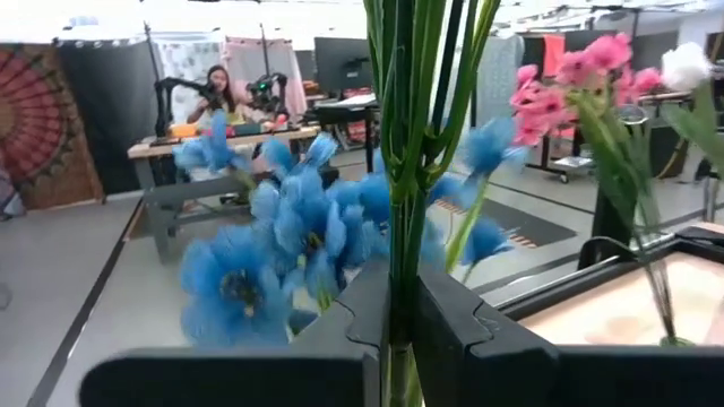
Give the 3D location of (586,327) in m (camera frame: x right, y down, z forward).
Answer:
(0.272, 0.148, 0.446)

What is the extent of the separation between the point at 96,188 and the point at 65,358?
3.088 m

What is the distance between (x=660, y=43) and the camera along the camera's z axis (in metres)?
4.100

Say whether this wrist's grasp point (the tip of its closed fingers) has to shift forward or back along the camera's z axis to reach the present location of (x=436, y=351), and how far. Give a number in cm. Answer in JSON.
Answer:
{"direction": "back", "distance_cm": 3.9}

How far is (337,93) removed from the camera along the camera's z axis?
3.213 meters

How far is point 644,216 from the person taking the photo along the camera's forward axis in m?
0.309

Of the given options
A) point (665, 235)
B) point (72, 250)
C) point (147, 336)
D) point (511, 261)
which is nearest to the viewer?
point (665, 235)

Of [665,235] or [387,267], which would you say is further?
[665,235]

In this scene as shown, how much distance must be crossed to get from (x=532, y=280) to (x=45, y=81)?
4.936m

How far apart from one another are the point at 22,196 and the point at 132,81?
1.673 m

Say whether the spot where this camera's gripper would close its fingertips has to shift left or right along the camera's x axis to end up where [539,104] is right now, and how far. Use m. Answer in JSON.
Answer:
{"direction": "right", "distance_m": 0.158}

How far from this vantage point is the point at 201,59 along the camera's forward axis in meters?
4.305

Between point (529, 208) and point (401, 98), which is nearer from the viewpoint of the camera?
point (401, 98)

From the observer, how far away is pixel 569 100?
33.3cm

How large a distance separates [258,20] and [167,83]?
154.5 centimetres

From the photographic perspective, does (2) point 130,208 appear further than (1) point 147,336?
Yes

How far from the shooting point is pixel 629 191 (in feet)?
1.025

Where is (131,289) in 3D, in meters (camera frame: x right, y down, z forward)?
(-1.488, 0.530, 2.314)

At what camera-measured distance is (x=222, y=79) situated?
3564mm

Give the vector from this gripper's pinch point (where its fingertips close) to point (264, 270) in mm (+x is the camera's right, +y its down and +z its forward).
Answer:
(-48, 5, 28)

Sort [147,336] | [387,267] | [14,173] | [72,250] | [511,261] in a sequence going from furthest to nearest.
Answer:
[14,173] > [72,250] > [511,261] > [147,336] > [387,267]

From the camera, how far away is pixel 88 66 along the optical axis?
3887 millimetres

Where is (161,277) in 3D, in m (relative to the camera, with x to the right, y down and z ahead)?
(-1.364, 0.473, 2.433)

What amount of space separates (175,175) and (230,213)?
47.0 centimetres

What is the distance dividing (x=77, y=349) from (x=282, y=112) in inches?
79.02

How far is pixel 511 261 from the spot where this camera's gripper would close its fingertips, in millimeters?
2486

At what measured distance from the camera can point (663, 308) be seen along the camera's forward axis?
0.990 feet
